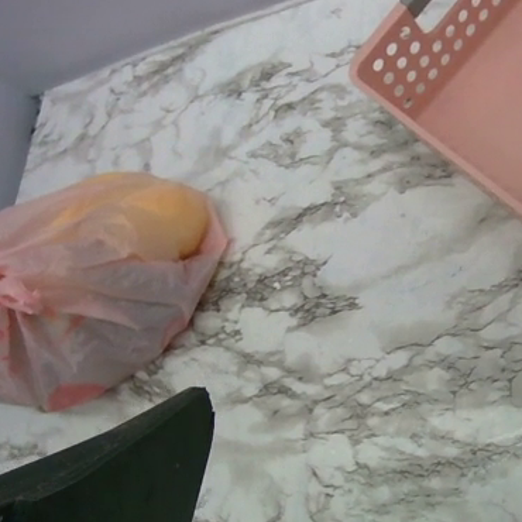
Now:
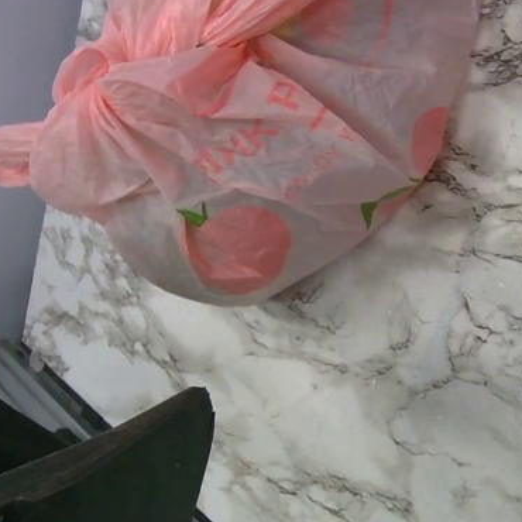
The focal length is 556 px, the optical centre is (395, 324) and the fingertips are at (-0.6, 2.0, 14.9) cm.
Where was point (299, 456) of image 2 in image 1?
out of view
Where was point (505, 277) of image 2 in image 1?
[335, 446]
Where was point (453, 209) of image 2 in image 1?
[293, 409]
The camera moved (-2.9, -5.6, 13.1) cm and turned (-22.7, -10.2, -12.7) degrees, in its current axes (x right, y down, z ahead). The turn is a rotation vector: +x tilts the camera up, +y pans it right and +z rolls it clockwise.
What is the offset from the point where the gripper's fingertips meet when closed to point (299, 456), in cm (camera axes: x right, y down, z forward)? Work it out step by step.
Same point in image 1: out of view, so can't triangulate
Estimated depth ≈ 38.8 cm
Right of the camera = (x - centre x) * depth / focal length = (299 - 395) * 38.8 / 556 = -6.7 cm
Down from the camera = (y - centre y) * depth / focal length = (456 - 324) * 38.8 / 556 = 9.2 cm
Offset = (right, down, depth) - fingertips = (-6.7, 9.2, 38.8) - (-0.6, 2.0, 14.9) = (-6.1, 7.2, 23.9) cm
Between the fingers? no
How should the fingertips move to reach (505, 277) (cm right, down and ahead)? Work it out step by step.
Same point in image 1: (335, 446)
Lens distortion: small
Without the rotation = (335, 446) rotated by (22.7, 10.2, 12.7) degrees = (434, 219)
Disparity in x = 434 - 505 = -71 px
Pixels from centre = 434 - 395 = 39 px
Depth = (focal length * move right - pixels from centre * move ahead) / disparity = (556 * (-2.9) - 39 * 13.1) / (-71) = (-1612.4 - 510.9) / (-71) = -2123.3 / (-71) = 29.9 cm
Right of the camera = (x - centre x) * depth / focal length = (505 - 395) * 29.9 / 556 = 5.9 cm
Down from the camera = (y - centre y) * depth / focal length = (277 - 324) * 29.9 / 556 = -2.5 cm
Offset = (right, down, depth) - fingertips = (5.9, -2.5, 29.9) - (-0.6, 2.0, 14.9) = (6.5, -4.5, 15.0) cm
Between the fingers? no
